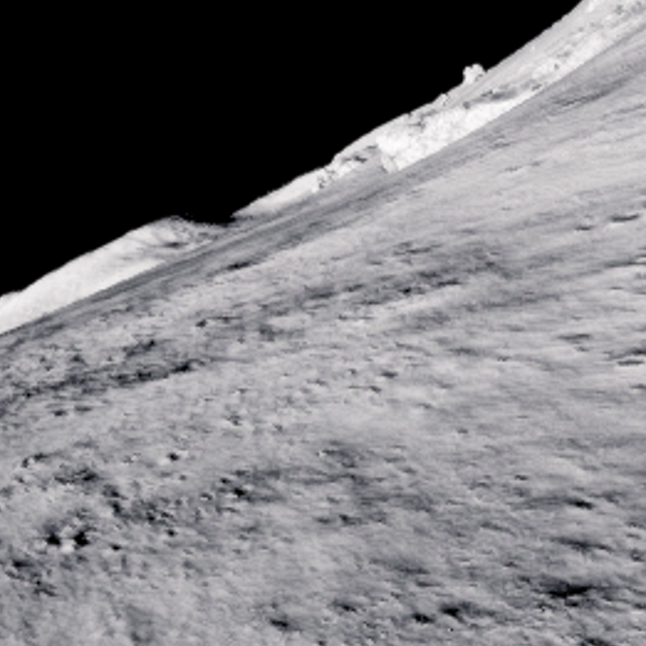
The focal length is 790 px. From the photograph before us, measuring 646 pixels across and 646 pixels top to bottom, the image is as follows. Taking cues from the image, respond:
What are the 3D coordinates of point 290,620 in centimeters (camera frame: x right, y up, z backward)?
(-48, -437, -1120)

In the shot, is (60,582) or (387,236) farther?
(387,236)

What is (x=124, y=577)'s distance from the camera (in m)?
13.7

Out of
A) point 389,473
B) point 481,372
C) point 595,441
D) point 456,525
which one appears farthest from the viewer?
point 481,372

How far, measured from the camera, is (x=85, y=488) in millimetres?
18677

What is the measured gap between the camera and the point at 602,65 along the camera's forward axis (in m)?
54.1

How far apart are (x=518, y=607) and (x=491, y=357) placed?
8620mm

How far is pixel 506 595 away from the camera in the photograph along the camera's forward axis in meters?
10.6

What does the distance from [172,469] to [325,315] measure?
979cm

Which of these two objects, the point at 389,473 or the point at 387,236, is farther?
the point at 387,236

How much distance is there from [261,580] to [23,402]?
74.8 feet

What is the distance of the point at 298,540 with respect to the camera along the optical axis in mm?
13314

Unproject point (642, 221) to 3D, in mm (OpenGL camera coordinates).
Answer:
(7927, 2318, -23495)

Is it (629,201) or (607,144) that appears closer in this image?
(629,201)

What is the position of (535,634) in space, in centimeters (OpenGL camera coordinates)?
(248, -382, -980)

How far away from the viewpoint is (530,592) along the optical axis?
1056cm

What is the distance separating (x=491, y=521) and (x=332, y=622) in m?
3.00

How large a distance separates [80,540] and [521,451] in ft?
28.9

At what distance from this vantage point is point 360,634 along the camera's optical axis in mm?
10514

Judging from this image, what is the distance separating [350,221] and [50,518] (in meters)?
29.5

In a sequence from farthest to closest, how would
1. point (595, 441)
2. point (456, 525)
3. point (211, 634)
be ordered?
point (595, 441), point (456, 525), point (211, 634)

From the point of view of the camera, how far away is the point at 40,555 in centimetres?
1562

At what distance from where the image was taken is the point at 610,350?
55.4ft
